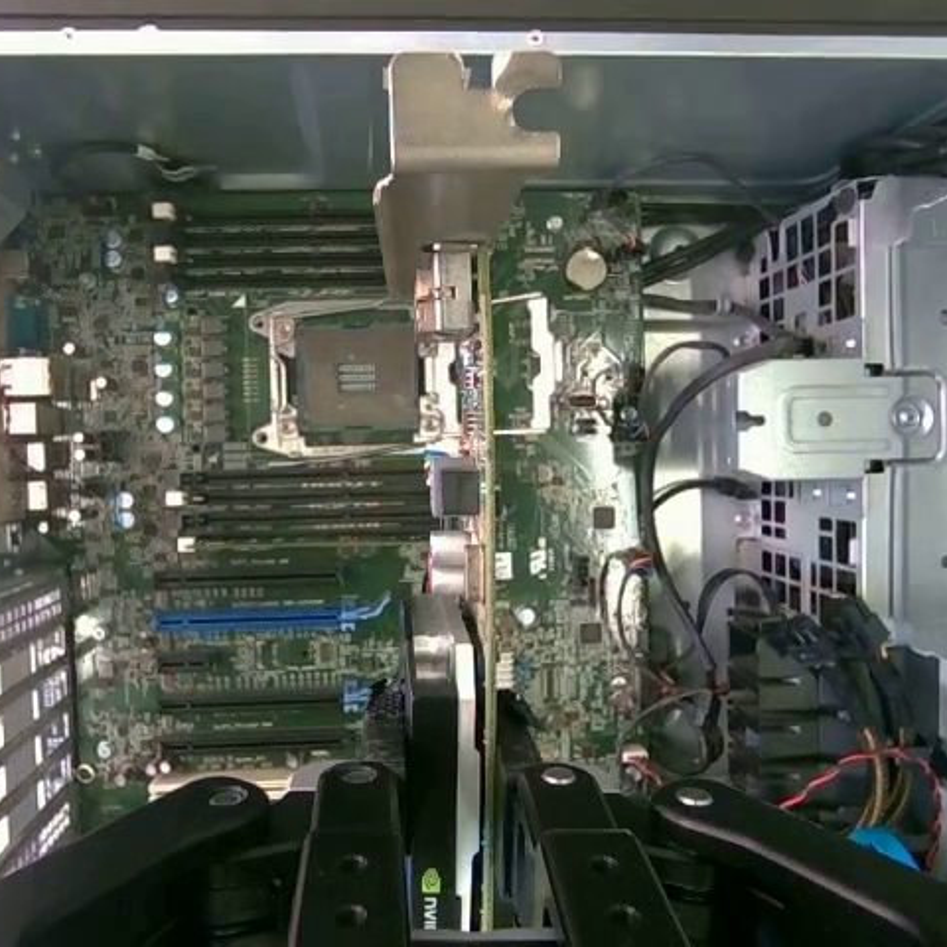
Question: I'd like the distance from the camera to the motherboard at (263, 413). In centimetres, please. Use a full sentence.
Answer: The distance between the lens and the motherboard at (263, 413) is 37.7 centimetres.

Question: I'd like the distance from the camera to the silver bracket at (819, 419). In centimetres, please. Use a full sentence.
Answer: The distance between the lens and the silver bracket at (819, 419) is 30.9 centimetres.

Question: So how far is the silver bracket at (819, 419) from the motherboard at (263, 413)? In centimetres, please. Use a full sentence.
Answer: The estimated distance from the motherboard at (263, 413) to the silver bracket at (819, 419) is 24.5 centimetres.

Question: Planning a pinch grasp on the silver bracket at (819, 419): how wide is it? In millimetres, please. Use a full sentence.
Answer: The silver bracket at (819, 419) is approximately 48 millimetres in width.

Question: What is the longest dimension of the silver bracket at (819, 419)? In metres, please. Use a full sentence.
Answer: Measured along its longest side, the silver bracket at (819, 419) is about 0.087 metres.

